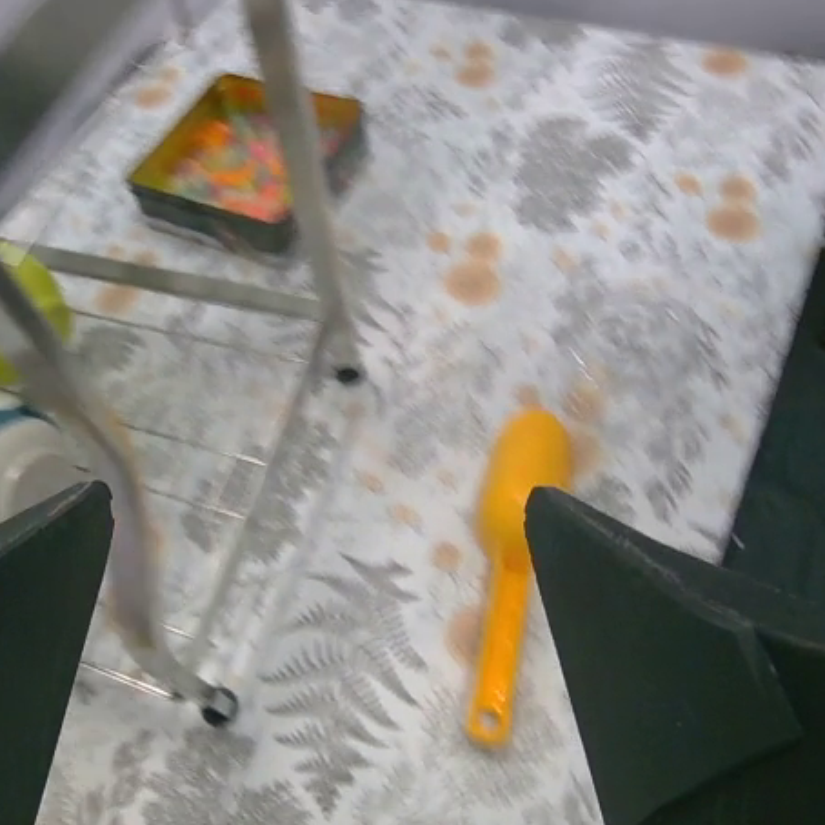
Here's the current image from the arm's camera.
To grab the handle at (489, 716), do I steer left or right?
Right

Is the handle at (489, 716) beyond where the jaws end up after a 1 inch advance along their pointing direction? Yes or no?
Yes

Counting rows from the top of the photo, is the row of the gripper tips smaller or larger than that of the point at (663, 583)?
Smaller

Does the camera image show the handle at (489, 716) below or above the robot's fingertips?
Below

